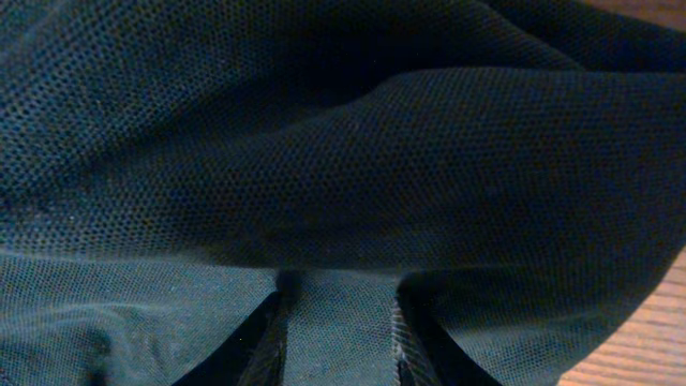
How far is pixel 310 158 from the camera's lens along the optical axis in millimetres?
66

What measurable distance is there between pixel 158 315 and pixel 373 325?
6.7 centimetres

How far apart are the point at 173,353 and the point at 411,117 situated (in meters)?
0.111

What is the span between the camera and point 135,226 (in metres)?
0.066

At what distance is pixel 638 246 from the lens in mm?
79

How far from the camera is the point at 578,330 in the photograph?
0.308 ft

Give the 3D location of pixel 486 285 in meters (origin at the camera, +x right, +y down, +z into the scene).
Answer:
(0.037, 0.024, 0.088)

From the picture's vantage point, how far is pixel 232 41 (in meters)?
0.068

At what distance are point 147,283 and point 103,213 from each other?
0.038 meters

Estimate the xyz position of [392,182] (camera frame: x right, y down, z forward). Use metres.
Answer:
(0.010, -0.002, 0.066)

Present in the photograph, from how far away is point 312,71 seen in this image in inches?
2.97

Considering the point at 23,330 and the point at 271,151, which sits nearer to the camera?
the point at 271,151

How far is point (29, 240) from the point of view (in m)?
0.066

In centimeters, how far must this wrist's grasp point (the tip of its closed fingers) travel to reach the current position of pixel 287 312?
1.5

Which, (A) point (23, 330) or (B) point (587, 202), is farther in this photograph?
(A) point (23, 330)

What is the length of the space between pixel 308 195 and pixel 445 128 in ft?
0.095

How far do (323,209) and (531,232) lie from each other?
0.046m

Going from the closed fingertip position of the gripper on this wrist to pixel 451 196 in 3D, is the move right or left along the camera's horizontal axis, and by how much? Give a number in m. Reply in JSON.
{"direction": "right", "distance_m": 0.023}

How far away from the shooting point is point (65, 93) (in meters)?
0.064

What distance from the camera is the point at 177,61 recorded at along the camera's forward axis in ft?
0.220

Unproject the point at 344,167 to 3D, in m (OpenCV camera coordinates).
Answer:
(0.001, -0.004, 0.065)

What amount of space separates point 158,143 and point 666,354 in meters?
0.164

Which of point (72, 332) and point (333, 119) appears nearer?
point (333, 119)

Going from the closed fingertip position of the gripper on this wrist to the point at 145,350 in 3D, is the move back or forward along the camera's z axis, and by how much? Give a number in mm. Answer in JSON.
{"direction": "forward", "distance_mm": 23}

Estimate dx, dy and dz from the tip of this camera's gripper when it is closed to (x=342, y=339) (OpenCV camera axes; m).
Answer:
(0.001, 0.010, 0.010)
